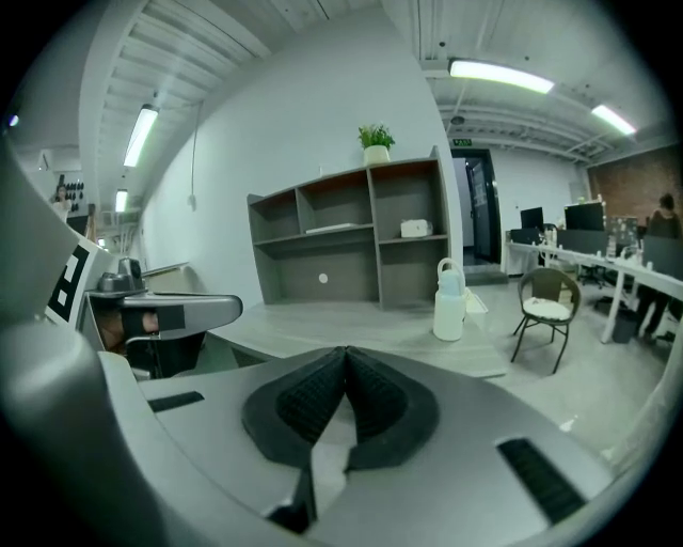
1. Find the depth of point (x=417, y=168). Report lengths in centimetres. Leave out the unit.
50.5
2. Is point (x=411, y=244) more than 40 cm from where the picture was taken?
yes
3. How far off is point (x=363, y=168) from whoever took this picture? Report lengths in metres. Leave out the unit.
0.520
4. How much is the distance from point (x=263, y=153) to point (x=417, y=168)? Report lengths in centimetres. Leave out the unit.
85.4
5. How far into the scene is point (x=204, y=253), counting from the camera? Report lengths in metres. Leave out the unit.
1.172
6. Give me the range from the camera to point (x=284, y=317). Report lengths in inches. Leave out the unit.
24.8
